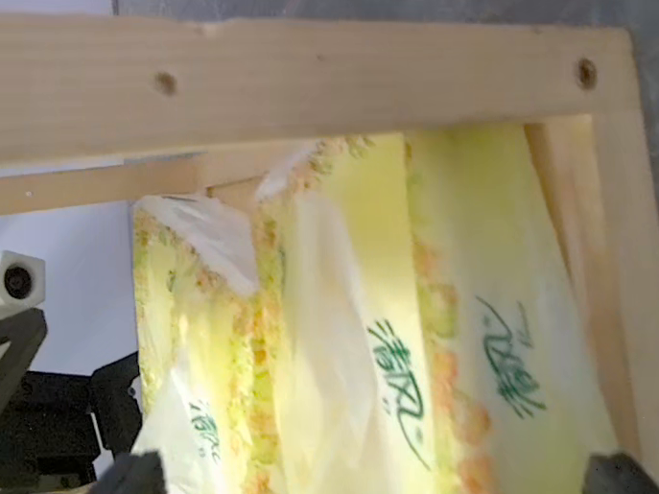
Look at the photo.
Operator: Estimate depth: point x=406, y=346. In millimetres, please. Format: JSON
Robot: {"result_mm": 142}
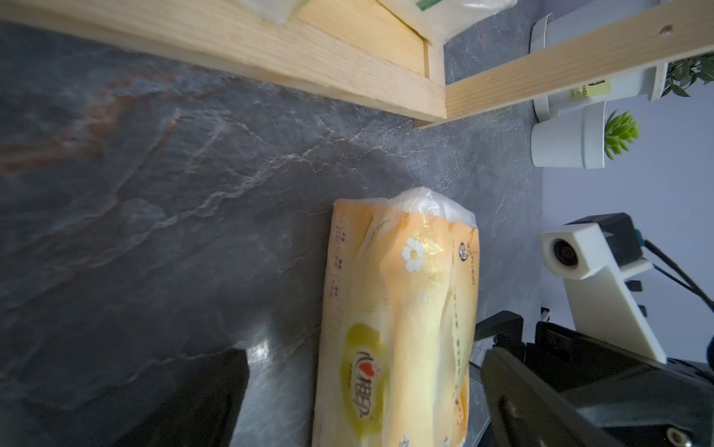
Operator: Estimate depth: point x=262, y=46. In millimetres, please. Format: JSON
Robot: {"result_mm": 80}
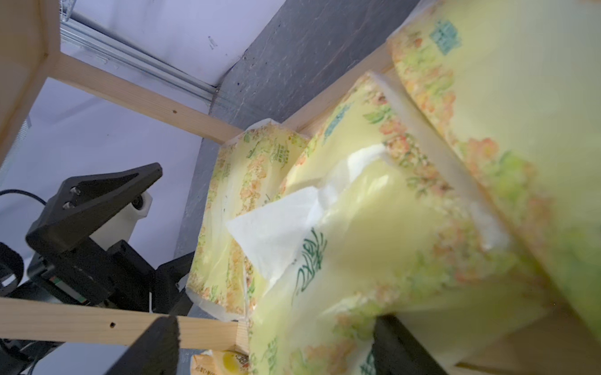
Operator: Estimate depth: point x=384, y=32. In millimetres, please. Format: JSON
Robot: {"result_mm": 226}
